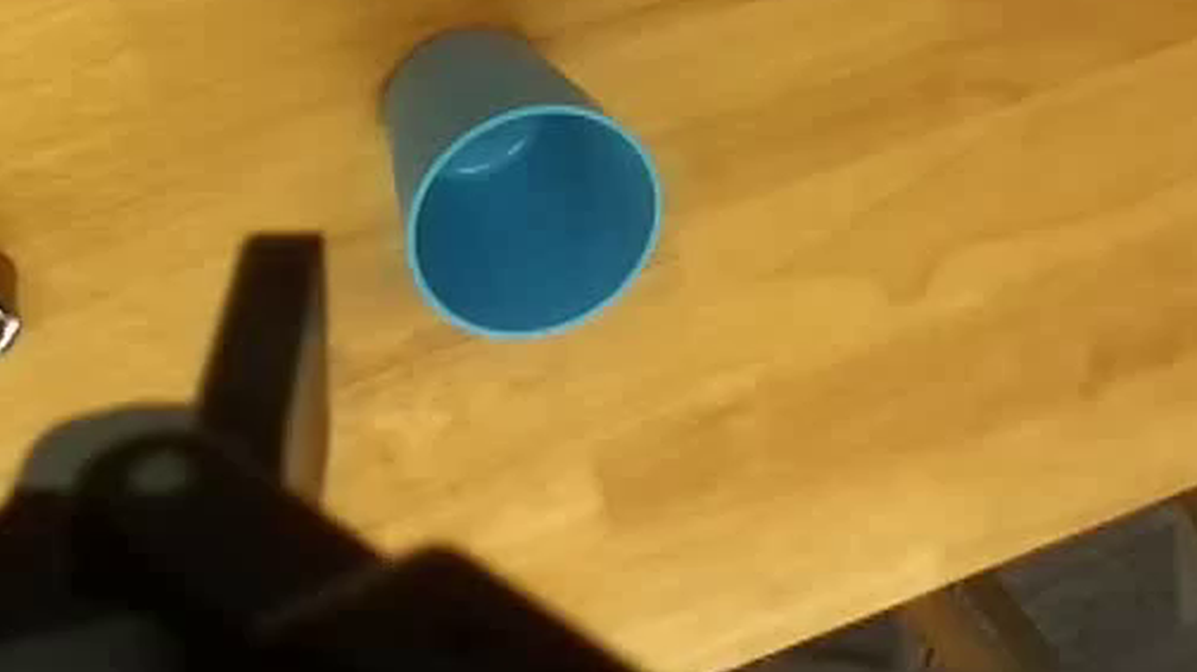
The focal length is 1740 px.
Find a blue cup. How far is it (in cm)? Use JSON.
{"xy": [526, 184], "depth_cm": 57.8}
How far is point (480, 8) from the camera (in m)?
0.564
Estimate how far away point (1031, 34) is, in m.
0.625
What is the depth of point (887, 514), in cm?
71.1
